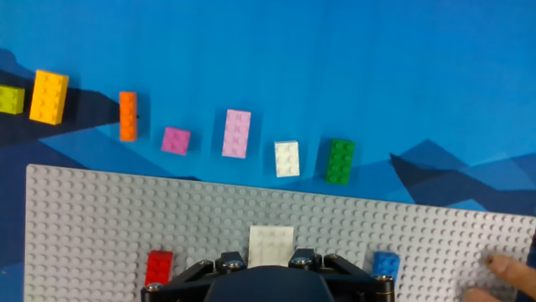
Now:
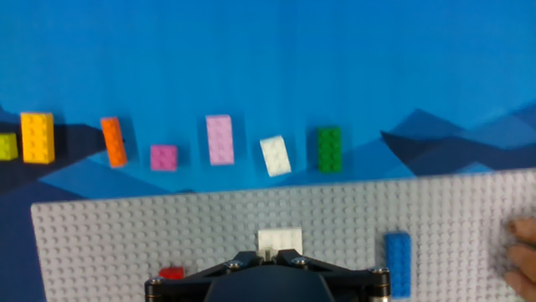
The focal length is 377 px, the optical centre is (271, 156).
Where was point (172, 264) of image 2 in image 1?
[162, 248]
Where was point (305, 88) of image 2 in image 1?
[327, 98]
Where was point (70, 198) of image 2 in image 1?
[70, 164]
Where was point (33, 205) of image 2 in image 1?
[29, 165]
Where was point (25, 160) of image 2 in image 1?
[31, 117]
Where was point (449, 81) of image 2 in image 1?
[463, 118]
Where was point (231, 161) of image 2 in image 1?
[243, 156]
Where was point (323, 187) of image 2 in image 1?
[327, 197]
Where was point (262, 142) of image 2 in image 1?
[277, 143]
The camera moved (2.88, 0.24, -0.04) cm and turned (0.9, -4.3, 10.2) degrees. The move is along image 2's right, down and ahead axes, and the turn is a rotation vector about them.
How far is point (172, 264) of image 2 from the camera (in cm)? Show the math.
In image 1: (162, 248)
Lens distortion: small
Corrected for the turn = (162, 248) rotated by (-0.9, 4.3, -10.2) degrees = (210, 268)
Disparity in x = 210 - 172 = 38 px
Pixels from centre = 210 - 271 = -61 px
Depth = (focal length × move right - pixels from centre × move ahead) / disparity = (377 × 2.88 - (-61) × (-0.04)) / 38 = (1085.76 - 2.44) / 38 = 1083.32 / 38 = 28.5 cm
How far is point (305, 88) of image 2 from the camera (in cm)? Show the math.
In image 1: (327, 98)
Lens distortion: small
Corrected for the turn = (327, 98) rotated by (-0.9, 4.3, -10.2) degrees = (345, 92)
Disparity in x = 345 - 305 = 40 px
Pixels from centre = 345 - 271 = 74 px
Depth = (focal length × move right - pixels from centre × move ahead) / disparity = (377 × 2.88 - 74 × (-0.04)) / 40 = (1085.76 - (-2.96)) / 40 = 1088.72 / 40 = 27.2 cm
